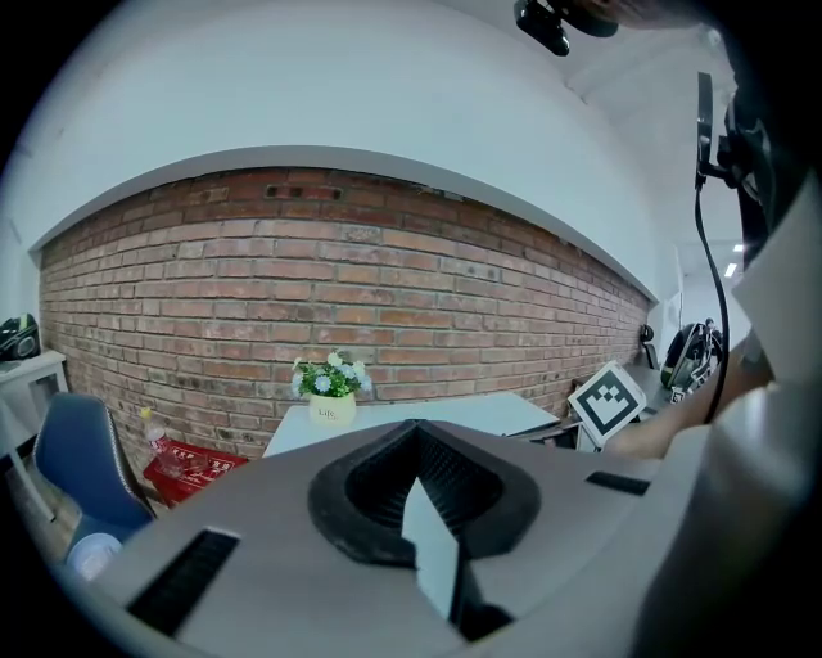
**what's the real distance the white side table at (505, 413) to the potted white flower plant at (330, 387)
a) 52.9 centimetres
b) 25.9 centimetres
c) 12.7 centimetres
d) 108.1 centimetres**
a) 52.9 centimetres

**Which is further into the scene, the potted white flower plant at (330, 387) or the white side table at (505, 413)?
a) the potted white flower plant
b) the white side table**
b) the white side table

